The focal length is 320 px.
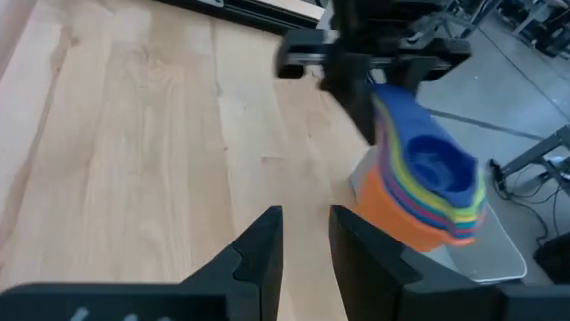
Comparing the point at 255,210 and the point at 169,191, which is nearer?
the point at 169,191

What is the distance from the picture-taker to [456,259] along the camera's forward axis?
424mm

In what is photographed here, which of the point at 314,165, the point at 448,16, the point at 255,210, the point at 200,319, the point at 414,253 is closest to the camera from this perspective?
the point at 200,319

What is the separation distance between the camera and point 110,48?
1.319 ft

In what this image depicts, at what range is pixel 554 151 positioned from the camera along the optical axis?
2504 millimetres

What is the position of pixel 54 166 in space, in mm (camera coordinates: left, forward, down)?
(211, 284, 5)

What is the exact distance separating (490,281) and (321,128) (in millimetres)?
277

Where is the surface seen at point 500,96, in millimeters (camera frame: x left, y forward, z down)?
(-2349, 3566, -691)

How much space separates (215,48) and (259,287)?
49.1 centimetres

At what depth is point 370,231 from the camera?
0.085 metres

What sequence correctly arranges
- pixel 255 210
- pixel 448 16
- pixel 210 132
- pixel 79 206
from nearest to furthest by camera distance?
pixel 79 206, pixel 255 210, pixel 210 132, pixel 448 16

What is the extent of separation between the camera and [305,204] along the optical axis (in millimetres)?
384

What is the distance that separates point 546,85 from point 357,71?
5.585 metres

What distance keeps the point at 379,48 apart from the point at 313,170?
18.5cm

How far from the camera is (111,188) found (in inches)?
11.62

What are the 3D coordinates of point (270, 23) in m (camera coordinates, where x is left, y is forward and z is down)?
(0.027, 0.585, -0.249)

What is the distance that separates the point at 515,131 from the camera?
10.359 feet

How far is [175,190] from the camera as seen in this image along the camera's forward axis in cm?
32.2

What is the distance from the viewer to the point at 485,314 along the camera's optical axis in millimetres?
38

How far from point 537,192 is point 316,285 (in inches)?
116.84

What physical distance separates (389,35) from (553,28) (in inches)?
253.14

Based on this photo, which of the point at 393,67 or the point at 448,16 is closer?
the point at 393,67

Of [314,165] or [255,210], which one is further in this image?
[314,165]
